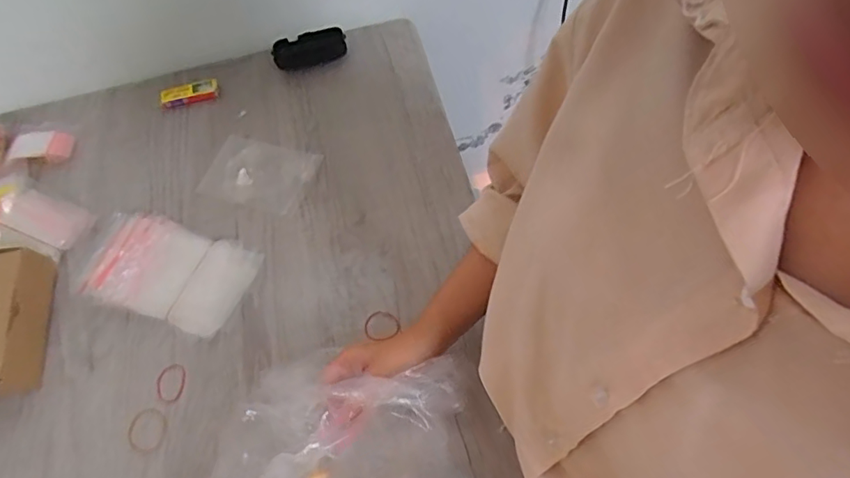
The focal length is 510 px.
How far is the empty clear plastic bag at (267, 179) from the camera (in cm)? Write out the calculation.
Opposite edges: (197, 191), (323, 156)
True size ≈ 17.9 cm
Size in the image = sqrt((323 - 197)^2 + (191 - 156)^2) = 131 px
Depth = focal length * true size / size in the image = 510 * 17.9 / 131 = 69.7 cm
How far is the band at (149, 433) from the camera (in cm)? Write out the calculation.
Opposite edges: (147, 408), (147, 453)
True size ≈ 4.7 cm
Size in the image = 453 - 408 = 45 px
Depth = focal length * true size / size in the image = 510 * 4.7 / 45 = 53.3 cm
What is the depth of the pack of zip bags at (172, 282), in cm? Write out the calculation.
Opposite edges: (97, 237), (246, 290)
True size ≈ 19.0 cm
Size in the image = sqrt((246 - 97)^2 + (290 - 237)^2) = 158 px
Depth = focal length * true size / size in the image = 510 * 19.0 / 158 = 61.3 cm
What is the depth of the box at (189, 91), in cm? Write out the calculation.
Opposite edges: (159, 99), (219, 87)
True size ≈ 9.0 cm
Size in the image = sqrt((219 - 159)^2 + (99 - 87)^2) = 61 px
Depth = focal length * true size / size in the image = 510 * 9.0 / 61 = 75.2 cm
